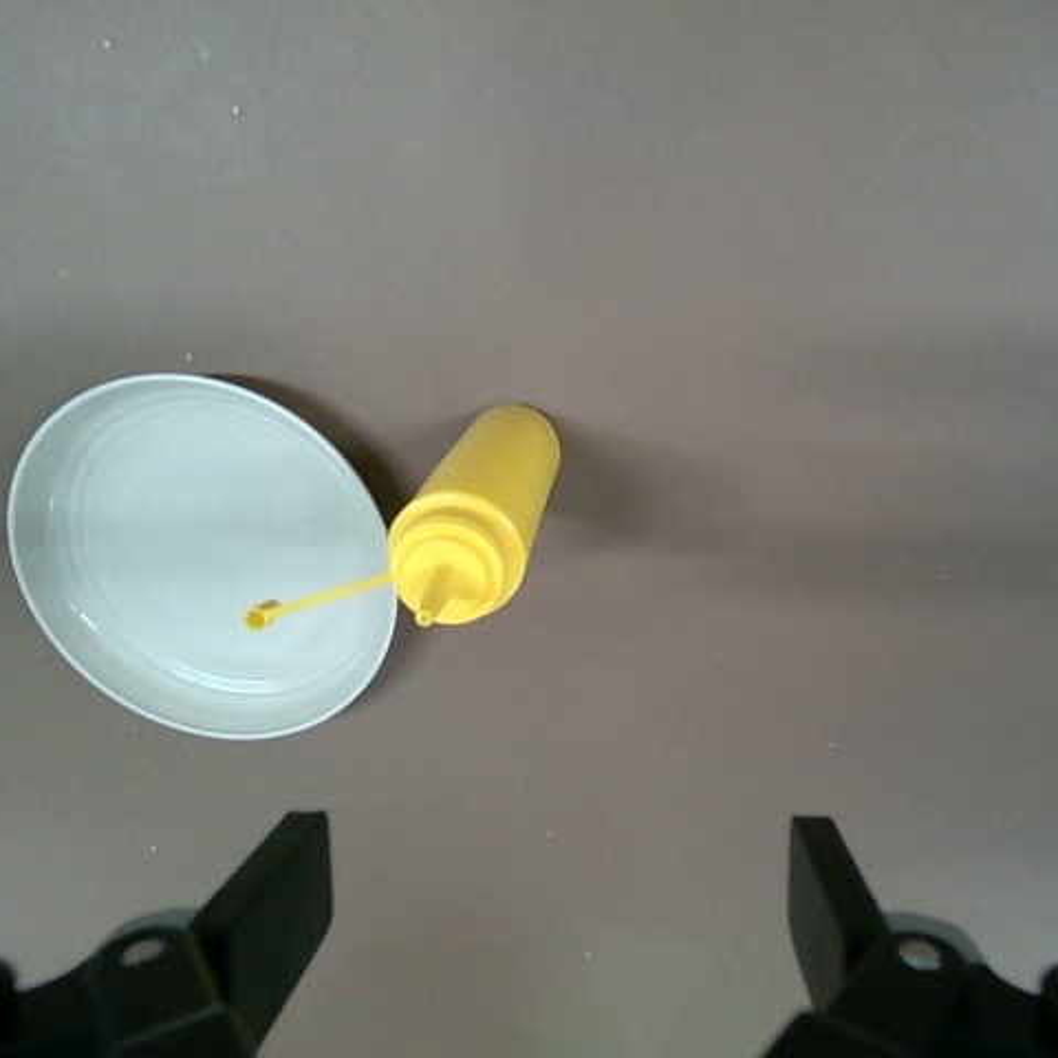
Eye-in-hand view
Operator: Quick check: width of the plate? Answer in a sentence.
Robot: That'd be about 0.197 m.
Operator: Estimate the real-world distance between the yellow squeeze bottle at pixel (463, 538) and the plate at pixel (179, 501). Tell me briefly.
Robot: ~0.227 m
